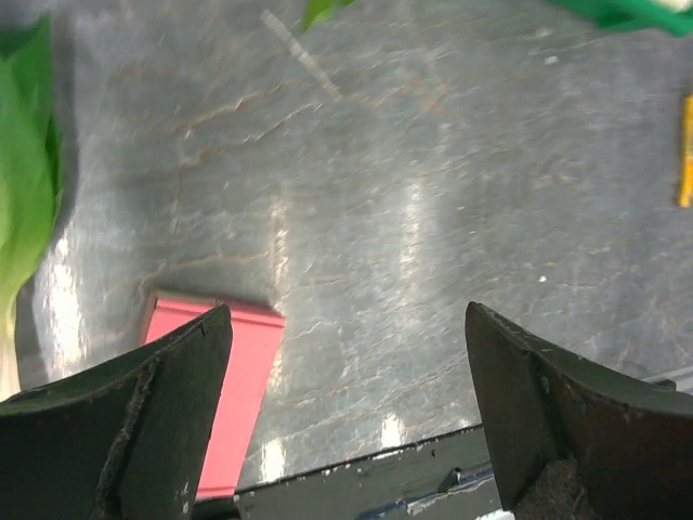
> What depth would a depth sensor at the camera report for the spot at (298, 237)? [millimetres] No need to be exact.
Roughly 297 mm.
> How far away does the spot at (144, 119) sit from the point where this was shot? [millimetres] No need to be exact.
The camera is 239 mm from the spot at (144, 119).
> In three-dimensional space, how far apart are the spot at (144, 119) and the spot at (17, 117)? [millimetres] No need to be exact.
About 77 mm, straight-line.
